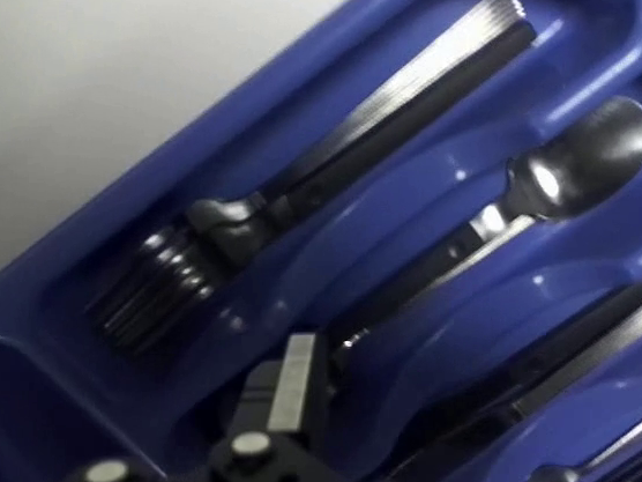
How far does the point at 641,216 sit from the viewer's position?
0.956 ft

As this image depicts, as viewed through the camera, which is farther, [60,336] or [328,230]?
[328,230]

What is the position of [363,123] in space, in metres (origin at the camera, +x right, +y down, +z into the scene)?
(0.016, -0.044, 0.298)

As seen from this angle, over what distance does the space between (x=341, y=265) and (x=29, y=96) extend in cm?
13.0

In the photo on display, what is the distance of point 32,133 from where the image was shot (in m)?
0.305

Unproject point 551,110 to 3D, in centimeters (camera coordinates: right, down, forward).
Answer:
(7.9, -4.4, 26.5)

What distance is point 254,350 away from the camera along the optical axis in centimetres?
29.7

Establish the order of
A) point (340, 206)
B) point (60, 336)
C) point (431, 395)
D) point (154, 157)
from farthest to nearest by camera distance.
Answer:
point (431, 395) > point (340, 206) > point (60, 336) > point (154, 157)

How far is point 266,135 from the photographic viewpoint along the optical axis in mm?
302

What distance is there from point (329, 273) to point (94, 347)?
9.1 cm

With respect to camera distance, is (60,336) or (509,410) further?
(509,410)

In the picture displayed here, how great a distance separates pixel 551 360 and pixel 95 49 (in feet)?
0.726

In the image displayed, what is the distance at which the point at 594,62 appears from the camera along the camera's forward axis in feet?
0.863

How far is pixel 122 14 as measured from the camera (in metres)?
0.293

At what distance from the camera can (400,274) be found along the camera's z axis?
0.321 metres

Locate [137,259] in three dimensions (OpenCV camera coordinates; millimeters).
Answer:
(-69, 7, 307)

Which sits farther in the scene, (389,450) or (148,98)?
(389,450)

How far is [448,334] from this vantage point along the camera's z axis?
0.326m

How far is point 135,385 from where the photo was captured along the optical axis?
30.2 centimetres

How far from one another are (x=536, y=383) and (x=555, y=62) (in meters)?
0.140

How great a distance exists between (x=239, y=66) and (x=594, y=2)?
12.9 centimetres

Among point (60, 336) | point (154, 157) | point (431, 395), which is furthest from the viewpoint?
point (431, 395)

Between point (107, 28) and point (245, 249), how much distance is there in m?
0.093
